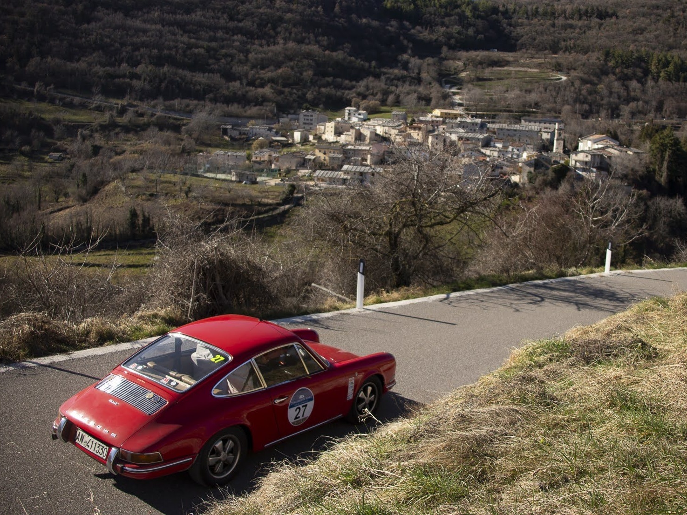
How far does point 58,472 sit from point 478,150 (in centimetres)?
3643

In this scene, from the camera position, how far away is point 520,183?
4680 centimetres

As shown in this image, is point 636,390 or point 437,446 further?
point 636,390

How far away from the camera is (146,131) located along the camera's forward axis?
60.8 metres

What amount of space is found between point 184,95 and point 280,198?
39.4 meters

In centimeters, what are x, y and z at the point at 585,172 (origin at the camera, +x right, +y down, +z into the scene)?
(2130, -746, 5222)

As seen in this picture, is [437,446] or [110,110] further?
[110,110]

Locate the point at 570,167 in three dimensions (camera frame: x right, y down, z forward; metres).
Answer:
(20.69, -8.22, 54.03)

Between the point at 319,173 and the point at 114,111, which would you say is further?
the point at 114,111

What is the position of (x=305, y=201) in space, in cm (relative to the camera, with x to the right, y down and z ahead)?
(-97, -142, 1489)

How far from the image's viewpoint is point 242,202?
135 feet

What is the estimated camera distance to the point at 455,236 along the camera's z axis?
15563mm

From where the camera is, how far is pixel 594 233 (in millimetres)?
20058

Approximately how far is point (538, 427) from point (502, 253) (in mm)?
12592

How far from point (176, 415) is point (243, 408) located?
1.71 ft

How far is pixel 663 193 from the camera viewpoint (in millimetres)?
49594

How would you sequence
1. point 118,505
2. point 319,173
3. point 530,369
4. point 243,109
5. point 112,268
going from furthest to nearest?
point 243,109 → point 319,173 → point 112,268 → point 530,369 → point 118,505

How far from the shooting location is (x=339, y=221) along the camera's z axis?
13054 millimetres

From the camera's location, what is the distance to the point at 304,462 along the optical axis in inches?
186

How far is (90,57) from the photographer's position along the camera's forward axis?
246 ft

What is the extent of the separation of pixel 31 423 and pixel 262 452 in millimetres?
1957

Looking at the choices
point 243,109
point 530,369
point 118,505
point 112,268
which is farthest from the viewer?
point 243,109

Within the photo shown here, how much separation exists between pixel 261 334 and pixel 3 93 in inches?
2708
